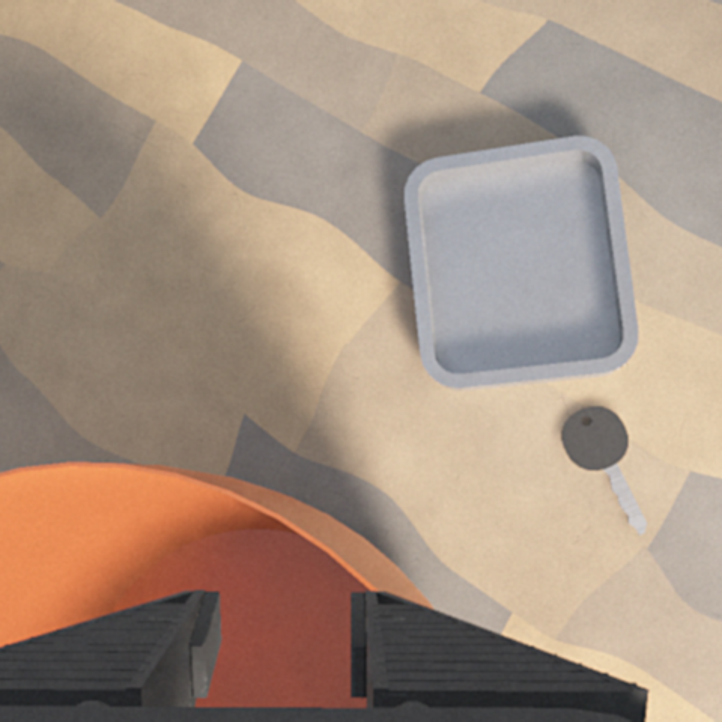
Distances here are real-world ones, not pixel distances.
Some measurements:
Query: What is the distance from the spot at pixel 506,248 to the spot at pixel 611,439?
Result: 86 mm
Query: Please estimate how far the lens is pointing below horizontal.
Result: 78°
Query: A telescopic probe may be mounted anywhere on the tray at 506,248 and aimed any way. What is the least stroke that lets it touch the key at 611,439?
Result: 11 mm
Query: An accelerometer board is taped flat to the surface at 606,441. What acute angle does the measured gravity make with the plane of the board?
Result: 90°
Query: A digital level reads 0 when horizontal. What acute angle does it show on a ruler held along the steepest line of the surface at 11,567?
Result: 79°
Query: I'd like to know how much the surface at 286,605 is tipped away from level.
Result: 0°
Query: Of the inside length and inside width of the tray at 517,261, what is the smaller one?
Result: 72 mm
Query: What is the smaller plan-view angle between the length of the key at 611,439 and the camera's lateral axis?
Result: 75°
